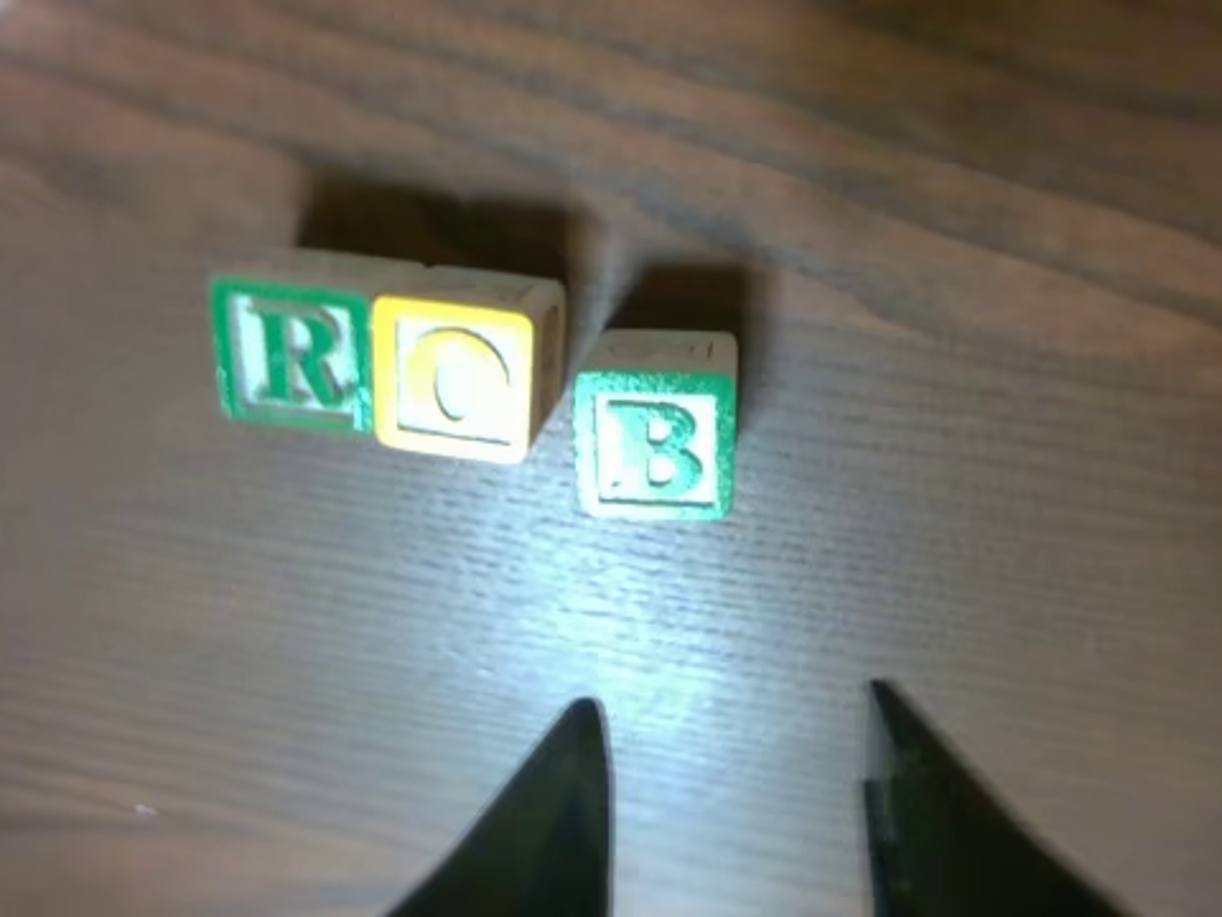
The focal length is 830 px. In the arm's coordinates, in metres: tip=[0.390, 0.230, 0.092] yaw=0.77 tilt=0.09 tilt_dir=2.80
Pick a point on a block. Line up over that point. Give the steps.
Block: pixel (655, 385)
Where the gripper would land: (728, 511)
Gap right in the image ≈ -0.014 m
Gap up in the image ≈ 0.026 m
Image right, in the arm's axes = (cos(yaw), sin(yaw)) = (cos(0.77), sin(0.77)) = (0.718, 0.696)
Image up, in the arm's axes = (-sin(yaw), cos(yaw)) = (-0.696, 0.718)
Move = gap right · image right + gap up · image up = -0.014 · (0.718, 0.696) + 0.026 · (-0.696, 0.718) = (-0.028, 0.009) m
Target = tip + move = (0.390, 0.230) + (-0.028, 0.009) = (0.362, 0.239) m
Length of the move = √((-0.028)² + 0.009²) = 0.029 m
Lined up before moving (within 0.02 m)? 0.029 ≥ 0.02, so no
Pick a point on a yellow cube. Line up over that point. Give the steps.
Yellow cube: pixel (462, 332)
Where the gripper would land: (728, 511)
Gap right in the image ≈ -0.049 m
Gap up in the image ≈ 0.035 m
Image right, in the arm's axes = (cos(yaw), sin(yaw)) = (cos(0.77), sin(0.77)) = (0.718, 0.696)
Image up, in the arm's axes = (-sin(yaw), cos(yaw)) = (-0.696, 0.718)
Move = gap right · image right + gap up · image up = -0.049 · (0.718, 0.696) + 0.035 · (-0.696, 0.718) = (-0.060, -0.009) m
Target = tip + move = (0.390, 0.230) + (-0.060, -0.009) = (0.330, 0.221) m
Length of the move = √((-0.060)² + (-0.009)²) = 0.061 m
Lined up before moving (within 0.02 m)? 0.061 ≥ 0.02, so no
